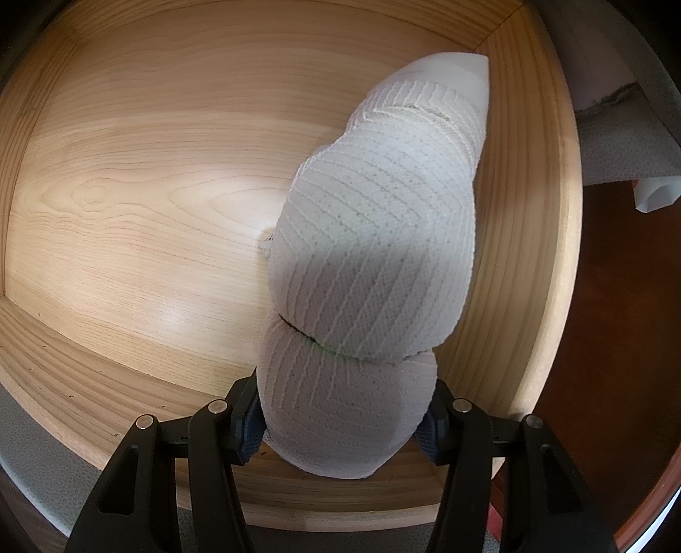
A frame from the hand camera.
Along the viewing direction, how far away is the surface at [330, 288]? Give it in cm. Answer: 6.2 cm
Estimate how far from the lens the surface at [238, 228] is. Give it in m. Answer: 0.177 m
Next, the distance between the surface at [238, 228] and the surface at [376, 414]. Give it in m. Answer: 0.158 m
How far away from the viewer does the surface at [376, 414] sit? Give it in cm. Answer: 6.9 cm
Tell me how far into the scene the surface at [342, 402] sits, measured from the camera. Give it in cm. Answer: 6.9 cm
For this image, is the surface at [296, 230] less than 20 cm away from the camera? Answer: yep
